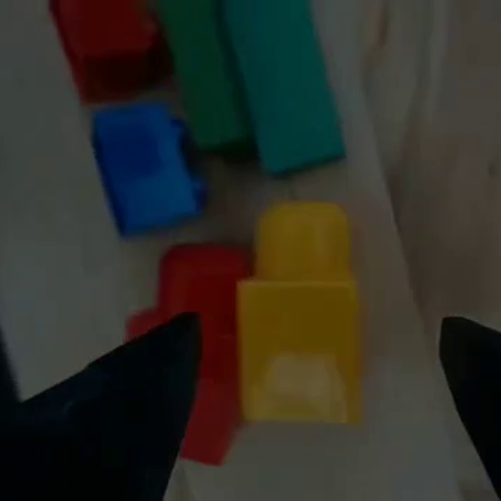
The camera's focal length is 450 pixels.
To bring the studded yellow block near <299, 312> to the blue block near <155, 189>, should the robot move it toward the left or the right side of the image?
a) left b) right
=> a)
Gripper needs to line up with the red block near <114, 43>. Right or left?
a) left b) right
=> a)
If we drive the gripper forward 1cm, do the fingertips stop short of the point where they'd be even with the blue block near <155, 189>?
a) Yes b) No
=> a)
In the image, to move the red block near <114, 43> to the studded yellow block near <299, 312>, is the direction down or up?
a) up b) down
=> b)
Would advancing the gripper 2cm along its pointing direction carry the fingertips beyond the point level with the red block near <114, 43>?
a) Yes b) No
=> b)
